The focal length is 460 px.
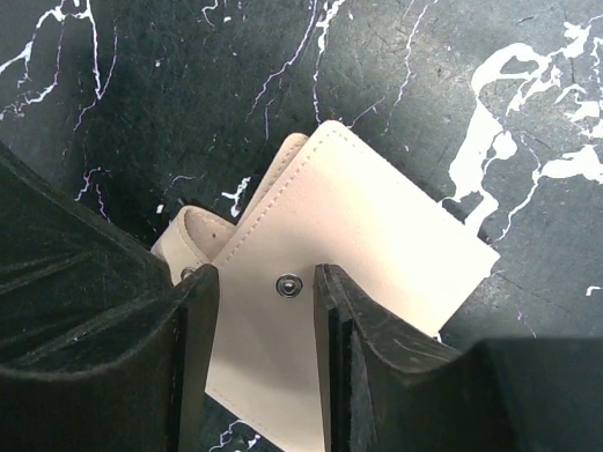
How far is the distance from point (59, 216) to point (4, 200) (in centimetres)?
1.5

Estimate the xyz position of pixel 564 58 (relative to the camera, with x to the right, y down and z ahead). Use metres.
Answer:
(0.080, -0.051, 0.139)

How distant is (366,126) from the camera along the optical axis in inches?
6.02

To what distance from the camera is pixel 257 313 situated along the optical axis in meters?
0.163

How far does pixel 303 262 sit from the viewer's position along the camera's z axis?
0.156 metres

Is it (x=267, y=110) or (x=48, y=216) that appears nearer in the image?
(x=48, y=216)

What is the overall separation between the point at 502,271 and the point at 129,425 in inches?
5.29

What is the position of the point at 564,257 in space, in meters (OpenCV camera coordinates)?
(0.088, 0.010, 0.154)

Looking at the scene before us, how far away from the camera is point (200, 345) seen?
118 mm

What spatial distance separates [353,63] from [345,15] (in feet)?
0.049

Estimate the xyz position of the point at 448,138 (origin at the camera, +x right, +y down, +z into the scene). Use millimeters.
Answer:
(48, -29, 150)

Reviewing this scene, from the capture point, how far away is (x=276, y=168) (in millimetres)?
159

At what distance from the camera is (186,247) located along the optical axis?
0.163 meters

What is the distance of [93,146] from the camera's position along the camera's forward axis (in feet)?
0.556

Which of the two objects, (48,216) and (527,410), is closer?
(527,410)

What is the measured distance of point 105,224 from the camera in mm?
141

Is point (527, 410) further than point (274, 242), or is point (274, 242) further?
point (274, 242)

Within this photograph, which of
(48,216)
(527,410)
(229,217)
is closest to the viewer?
(527,410)

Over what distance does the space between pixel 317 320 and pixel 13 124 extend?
0.139m

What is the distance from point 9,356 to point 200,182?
8.1 centimetres

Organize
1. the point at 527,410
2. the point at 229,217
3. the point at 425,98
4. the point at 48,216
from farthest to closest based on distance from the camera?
1. the point at 229,217
2. the point at 425,98
3. the point at 48,216
4. the point at 527,410

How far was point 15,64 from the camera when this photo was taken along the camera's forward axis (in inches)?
6.54

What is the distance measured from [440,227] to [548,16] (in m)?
0.071
